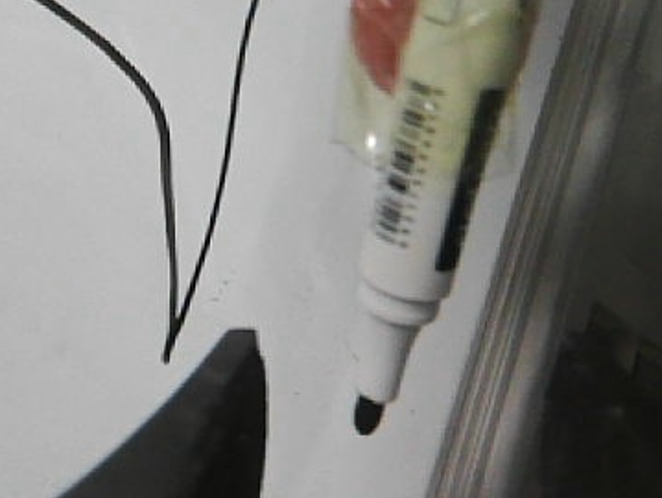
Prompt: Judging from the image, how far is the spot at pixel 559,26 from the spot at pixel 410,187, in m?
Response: Around 0.128 m.

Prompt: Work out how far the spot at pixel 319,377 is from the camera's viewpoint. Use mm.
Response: Around 211 mm.

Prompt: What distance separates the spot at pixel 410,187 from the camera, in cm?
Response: Around 12.3 cm.

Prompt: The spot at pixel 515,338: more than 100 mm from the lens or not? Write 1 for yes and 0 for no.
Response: 1

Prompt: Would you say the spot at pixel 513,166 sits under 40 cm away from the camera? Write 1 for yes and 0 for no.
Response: 1

